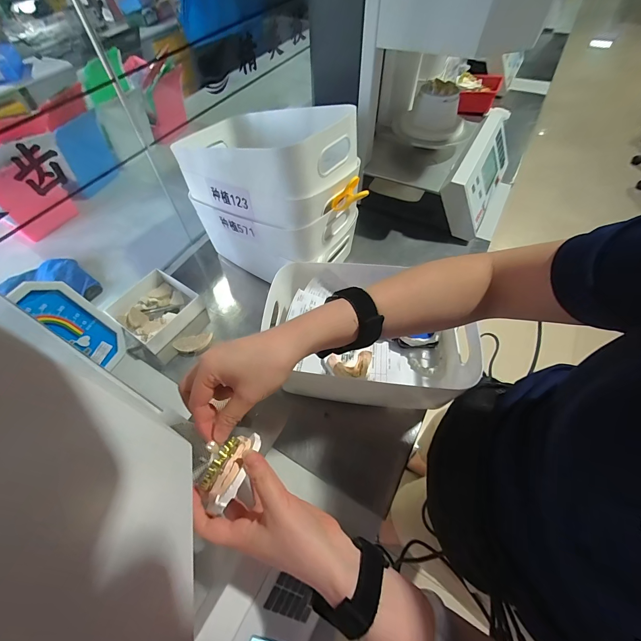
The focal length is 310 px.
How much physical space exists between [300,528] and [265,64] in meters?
0.866

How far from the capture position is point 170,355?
57.3 cm

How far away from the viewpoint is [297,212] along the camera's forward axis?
18.13 inches

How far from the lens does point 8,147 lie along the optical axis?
0.566 meters

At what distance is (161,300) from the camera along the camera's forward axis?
629mm

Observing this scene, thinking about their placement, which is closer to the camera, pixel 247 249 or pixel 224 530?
pixel 224 530

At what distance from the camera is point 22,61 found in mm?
1622

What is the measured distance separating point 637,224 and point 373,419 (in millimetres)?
384

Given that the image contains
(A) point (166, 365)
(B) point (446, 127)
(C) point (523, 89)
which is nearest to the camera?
(A) point (166, 365)

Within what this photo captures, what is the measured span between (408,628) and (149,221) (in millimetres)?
938

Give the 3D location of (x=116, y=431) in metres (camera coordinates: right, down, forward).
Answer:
(-0.069, 0.037, 0.105)

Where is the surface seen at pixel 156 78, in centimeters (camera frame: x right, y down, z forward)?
(-44.9, -66.0, 80.1)

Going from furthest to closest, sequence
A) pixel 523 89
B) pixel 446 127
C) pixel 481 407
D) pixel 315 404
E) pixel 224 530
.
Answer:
pixel 523 89
pixel 446 127
pixel 315 404
pixel 481 407
pixel 224 530

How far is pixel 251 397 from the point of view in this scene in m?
0.265

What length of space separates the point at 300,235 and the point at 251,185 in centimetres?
10.4

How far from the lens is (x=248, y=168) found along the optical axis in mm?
445

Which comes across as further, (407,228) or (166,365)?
(407,228)

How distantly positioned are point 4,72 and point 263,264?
1.974 m

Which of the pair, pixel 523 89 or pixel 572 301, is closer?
pixel 572 301

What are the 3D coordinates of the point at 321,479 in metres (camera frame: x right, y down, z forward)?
(0.001, 0.226, 0.465)

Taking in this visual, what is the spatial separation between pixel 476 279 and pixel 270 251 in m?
0.345

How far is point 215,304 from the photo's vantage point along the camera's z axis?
0.632 metres

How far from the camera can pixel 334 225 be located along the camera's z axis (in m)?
0.555
